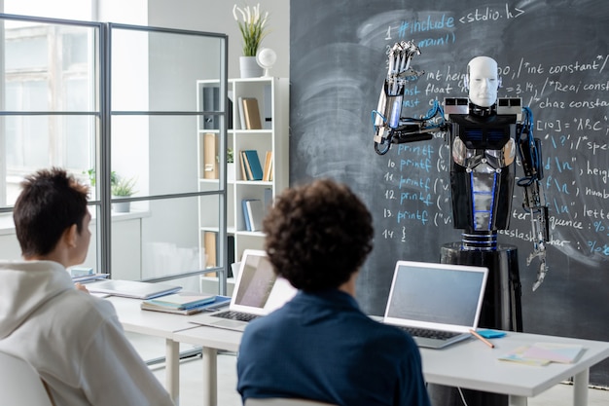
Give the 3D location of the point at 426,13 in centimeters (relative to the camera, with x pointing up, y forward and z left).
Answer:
(109, 507, -70)

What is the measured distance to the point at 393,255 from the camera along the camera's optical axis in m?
5.27

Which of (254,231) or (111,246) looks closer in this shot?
(111,246)

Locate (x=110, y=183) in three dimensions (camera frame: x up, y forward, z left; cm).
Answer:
(10, 463, 102)

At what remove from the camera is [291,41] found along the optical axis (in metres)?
5.70

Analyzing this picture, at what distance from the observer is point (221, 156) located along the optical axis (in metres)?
5.18

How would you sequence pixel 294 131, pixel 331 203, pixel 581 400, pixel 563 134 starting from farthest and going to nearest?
pixel 294 131 > pixel 563 134 > pixel 581 400 > pixel 331 203

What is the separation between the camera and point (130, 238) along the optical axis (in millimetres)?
4785

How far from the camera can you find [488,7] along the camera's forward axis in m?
4.81

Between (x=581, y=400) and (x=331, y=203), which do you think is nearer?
(x=331, y=203)

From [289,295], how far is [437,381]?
0.88 meters

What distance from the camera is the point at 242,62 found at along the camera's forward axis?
591 cm

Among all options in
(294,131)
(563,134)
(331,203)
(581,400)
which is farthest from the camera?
(294,131)

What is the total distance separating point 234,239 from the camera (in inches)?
236

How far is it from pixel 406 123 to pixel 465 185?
1.28 feet

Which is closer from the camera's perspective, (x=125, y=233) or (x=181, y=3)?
(x=125, y=233)

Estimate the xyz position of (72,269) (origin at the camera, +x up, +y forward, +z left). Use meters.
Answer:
(-0.31, 4.11, 1.08)

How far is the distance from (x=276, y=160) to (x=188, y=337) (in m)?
3.05

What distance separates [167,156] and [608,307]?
2.50m

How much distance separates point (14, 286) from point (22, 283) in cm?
2

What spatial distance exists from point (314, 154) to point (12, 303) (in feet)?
12.3

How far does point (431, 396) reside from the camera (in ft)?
11.9

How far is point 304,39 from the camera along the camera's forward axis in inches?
222
